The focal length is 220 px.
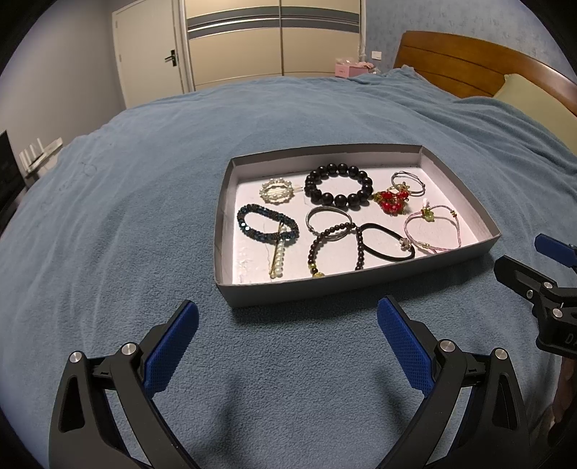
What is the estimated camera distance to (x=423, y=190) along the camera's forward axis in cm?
26.3

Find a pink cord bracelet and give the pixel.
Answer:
[433, 230]

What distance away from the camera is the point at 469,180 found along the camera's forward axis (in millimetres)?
280

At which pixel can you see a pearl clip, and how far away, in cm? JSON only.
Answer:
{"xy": [276, 191], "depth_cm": 26.5}

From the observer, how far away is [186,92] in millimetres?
2169

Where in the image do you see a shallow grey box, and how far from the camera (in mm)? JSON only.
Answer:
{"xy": [281, 295], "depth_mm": 159}

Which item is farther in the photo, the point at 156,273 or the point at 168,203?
the point at 168,203

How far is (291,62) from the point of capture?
175.2 centimetres

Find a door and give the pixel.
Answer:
(155,60)

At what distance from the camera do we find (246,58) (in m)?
1.640

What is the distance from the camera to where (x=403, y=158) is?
297 millimetres

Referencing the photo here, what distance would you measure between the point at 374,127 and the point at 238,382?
1.662 feet

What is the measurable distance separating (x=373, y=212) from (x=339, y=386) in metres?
0.182

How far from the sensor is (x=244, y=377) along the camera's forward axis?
0.134 meters

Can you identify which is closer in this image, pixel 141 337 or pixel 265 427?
pixel 265 427

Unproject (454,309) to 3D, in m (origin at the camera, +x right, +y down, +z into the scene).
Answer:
(0.156, 0.069, 0.158)

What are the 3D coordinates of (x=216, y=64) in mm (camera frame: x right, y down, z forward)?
(-692, -1645, 1613)

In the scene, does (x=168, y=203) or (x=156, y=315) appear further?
(x=168, y=203)

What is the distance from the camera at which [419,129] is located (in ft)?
1.431

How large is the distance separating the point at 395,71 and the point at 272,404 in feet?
5.540

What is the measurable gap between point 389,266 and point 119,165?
0.531 m

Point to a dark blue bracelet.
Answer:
(267, 224)

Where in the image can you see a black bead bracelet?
(337, 185)
